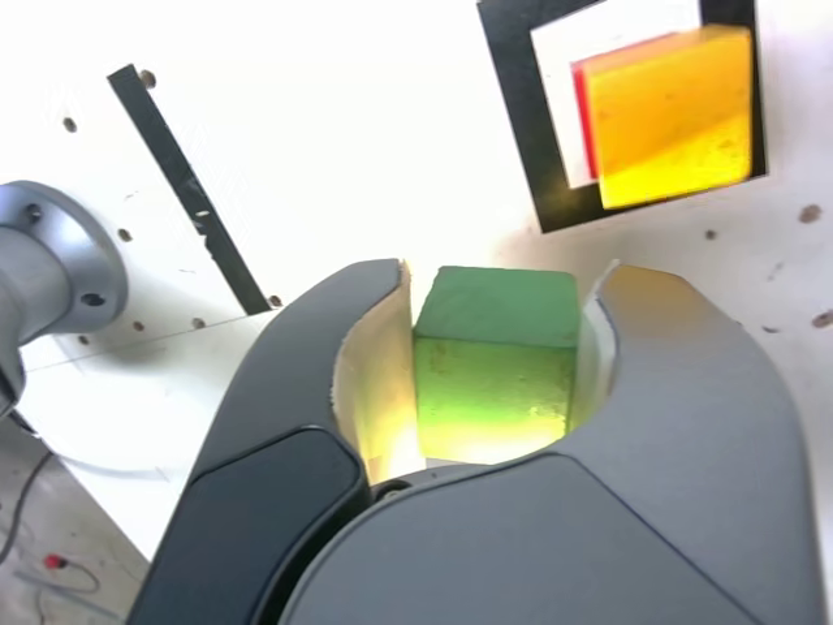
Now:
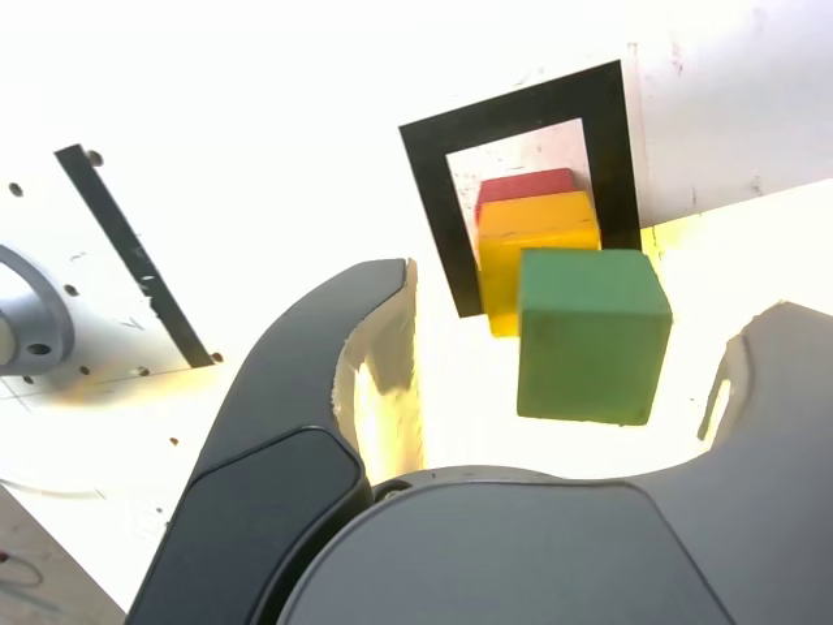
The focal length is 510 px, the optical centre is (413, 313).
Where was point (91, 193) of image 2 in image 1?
[144, 120]
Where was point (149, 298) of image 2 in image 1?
[203, 238]
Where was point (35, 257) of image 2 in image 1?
[89, 200]
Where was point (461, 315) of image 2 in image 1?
[544, 230]
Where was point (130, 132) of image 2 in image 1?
[184, 44]
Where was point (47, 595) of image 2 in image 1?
[103, 602]
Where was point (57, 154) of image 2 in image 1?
[110, 78]
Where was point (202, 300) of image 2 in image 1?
[259, 234]
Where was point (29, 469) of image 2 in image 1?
[85, 441]
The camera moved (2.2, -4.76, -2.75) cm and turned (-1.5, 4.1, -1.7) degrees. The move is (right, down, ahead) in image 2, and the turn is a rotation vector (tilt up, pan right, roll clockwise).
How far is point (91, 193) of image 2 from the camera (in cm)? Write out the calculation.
In image 1: (144, 120)
Lens distortion: small
With the camera's turn undone = (144, 120) rotated by (1.5, -4.1, 1.7) degrees = (99, 87)
Shift in y = 87 − 193 = -106 px
Pixels from centre = 87 − 313 = -226 px
Depth = (focal length × move down − pixels from centre × move ahead) / shift = (510 × (-4.76) − (-226) × (-2.75)) / (-106) = (-2427.6 − 621.5) / (-106) = -3049.1 / (-106) = 28.8 cm
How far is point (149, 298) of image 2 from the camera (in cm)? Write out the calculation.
In image 1: (203, 238)
Lens distortion: small
With the camera's turn undone = (203, 238) rotated by (1.5, -4.1, 1.7) degrees = (161, 215)
Shift in y = 215 − 298 = -83 px
Pixels from centre = 215 − 313 = -98 px
Depth = (focal length × move down − pixels from centre × move ahead) / shift = (510 × (-4.76) − (-98) × (-2.75)) / (-83) = (-2427.6 − 269.5) / (-83) = -2697.1 / (-83) = 32.5 cm
